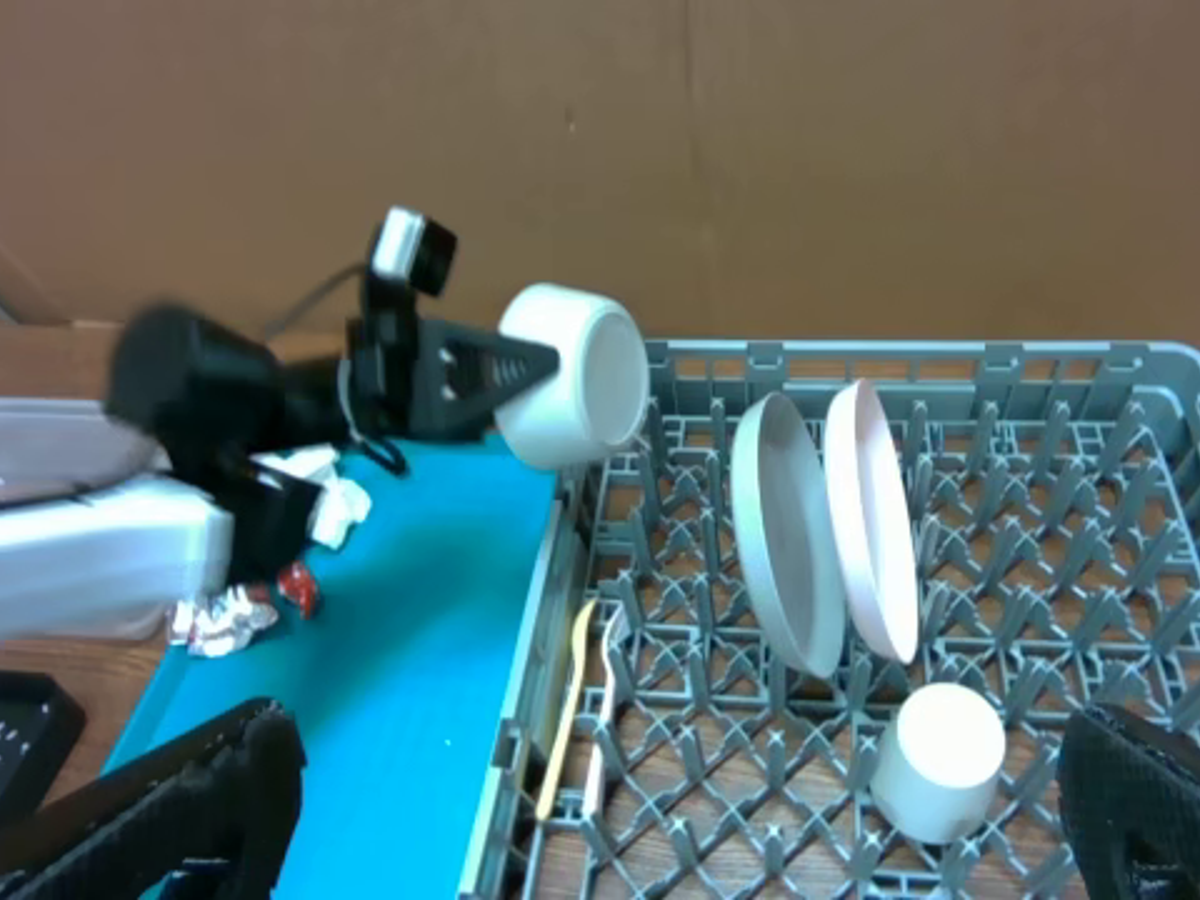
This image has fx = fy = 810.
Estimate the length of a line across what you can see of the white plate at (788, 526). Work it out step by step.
Real size ≈ 16.4 cm
Edges: (761, 400), (806, 672)
Size in pixels = sqrt((806 - 761)^2 + (672 - 400)^2) = 276 px
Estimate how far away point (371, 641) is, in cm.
63.8
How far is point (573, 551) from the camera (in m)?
0.600
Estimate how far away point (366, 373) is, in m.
0.424
